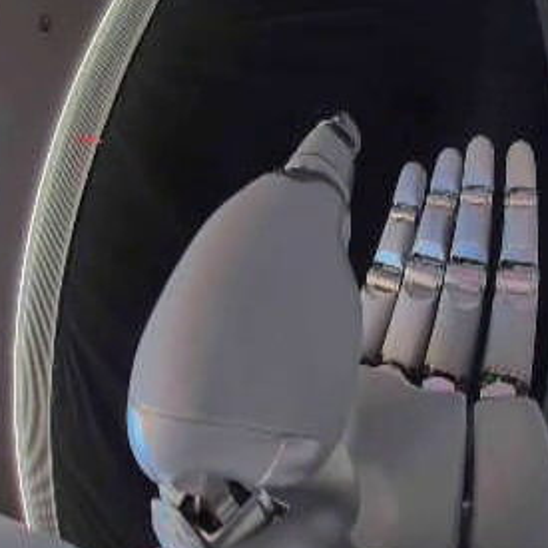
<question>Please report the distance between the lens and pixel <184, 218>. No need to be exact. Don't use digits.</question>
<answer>seventy-five centimetres</answer>
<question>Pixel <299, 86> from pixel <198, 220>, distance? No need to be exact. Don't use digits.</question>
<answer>forty centimetres</answer>
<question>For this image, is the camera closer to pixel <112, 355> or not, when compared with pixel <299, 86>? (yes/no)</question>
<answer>no</answer>
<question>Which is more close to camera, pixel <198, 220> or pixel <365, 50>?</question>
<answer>pixel <365, 50></answer>
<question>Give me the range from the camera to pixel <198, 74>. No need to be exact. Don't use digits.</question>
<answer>eighty-one centimetres</answer>
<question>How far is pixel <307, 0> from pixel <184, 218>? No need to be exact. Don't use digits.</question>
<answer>sixty-six centimetres</answer>
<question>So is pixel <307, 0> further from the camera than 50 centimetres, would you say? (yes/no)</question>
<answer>yes</answer>
